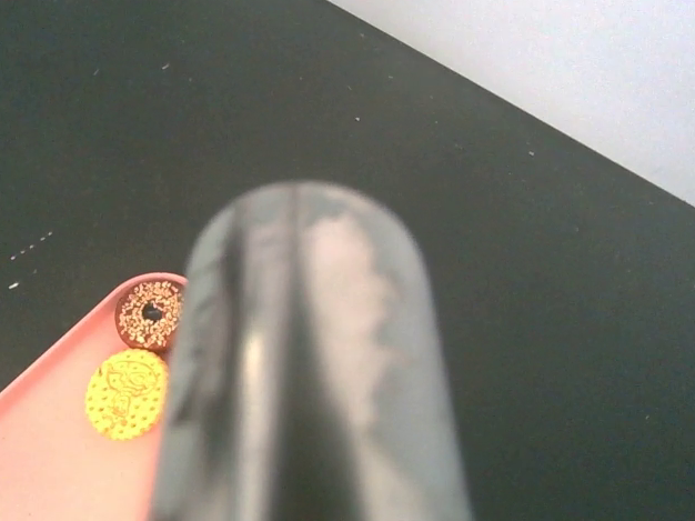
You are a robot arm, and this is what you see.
(1) What's the grasp width for the brown flower-shaped cookie?
Solution: Roughly 3.6 cm.
(2) Camera distance of the brown flower-shaped cookie?
Solution: Roughly 27.9 cm.
(3) I want to know how far the pink tray is from the camera.
Solution: Roughly 24.2 cm.
